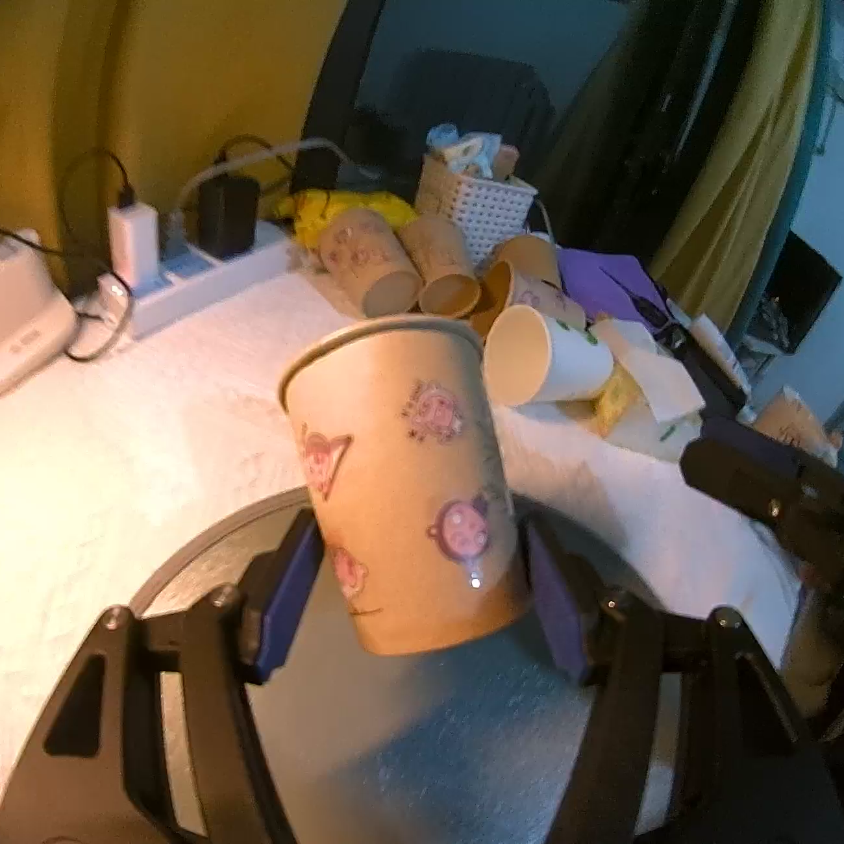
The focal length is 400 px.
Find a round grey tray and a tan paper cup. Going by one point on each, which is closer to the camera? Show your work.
Round grey tray: pixel (459, 733), depth: about 13.3 cm
Tan paper cup: pixel (401, 480), depth: about 9.4 cm
Comparison: 9.4 < 13.3
Closer to the camera: tan paper cup
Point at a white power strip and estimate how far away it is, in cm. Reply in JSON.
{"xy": [200, 285], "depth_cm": 26.2}
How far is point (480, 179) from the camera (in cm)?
33.0
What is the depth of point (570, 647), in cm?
6.9
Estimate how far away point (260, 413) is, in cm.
22.4
